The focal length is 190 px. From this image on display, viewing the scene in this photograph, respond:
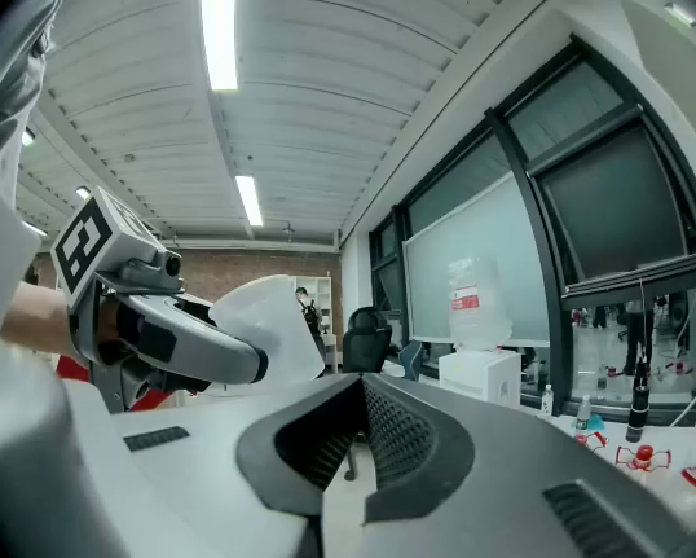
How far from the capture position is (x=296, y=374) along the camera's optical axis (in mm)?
123

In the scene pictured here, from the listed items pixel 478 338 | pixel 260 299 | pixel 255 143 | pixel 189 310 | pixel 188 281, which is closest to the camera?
pixel 260 299

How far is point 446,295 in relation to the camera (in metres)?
1.745

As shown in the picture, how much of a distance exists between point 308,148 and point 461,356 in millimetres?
2363

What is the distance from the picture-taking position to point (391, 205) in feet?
8.735

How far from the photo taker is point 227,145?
1.679 metres

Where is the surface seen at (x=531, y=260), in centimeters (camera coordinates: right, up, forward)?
(118.2, 12.3, 95.6)

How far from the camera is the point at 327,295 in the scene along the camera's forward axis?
153.30 inches

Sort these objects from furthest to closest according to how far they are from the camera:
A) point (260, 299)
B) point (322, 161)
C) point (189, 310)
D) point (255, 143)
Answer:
point (322, 161), point (255, 143), point (189, 310), point (260, 299)

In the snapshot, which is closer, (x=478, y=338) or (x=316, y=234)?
(x=478, y=338)

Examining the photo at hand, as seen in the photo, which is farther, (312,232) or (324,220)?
(312,232)

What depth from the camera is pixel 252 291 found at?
114 mm

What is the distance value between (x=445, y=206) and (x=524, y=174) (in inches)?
38.93

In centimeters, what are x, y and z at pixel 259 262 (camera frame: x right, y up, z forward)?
(-176.7, 33.5, 374.8)

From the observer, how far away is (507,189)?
1.096 meters

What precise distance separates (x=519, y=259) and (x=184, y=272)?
4.921 m

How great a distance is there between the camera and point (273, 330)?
4.64 inches

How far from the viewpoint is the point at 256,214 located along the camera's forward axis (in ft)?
8.517

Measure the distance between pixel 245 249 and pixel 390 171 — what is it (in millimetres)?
3100

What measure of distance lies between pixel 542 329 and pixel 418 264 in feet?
4.858

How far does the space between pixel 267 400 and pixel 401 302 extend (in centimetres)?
241.2

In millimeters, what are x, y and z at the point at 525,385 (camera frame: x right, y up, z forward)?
(1308, -799, 1001)

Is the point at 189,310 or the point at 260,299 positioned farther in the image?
the point at 189,310
